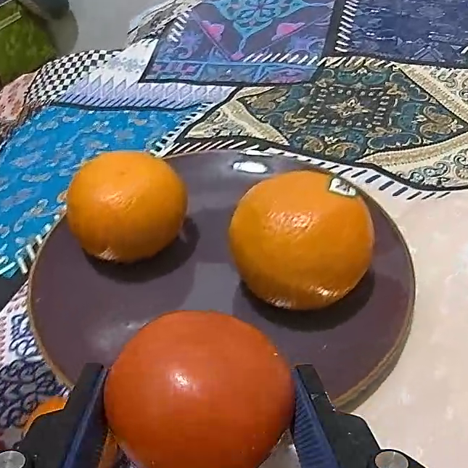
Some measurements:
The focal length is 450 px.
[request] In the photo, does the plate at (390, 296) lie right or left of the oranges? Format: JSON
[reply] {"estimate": "right"}
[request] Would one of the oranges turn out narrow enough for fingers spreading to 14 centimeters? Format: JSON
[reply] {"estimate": true}
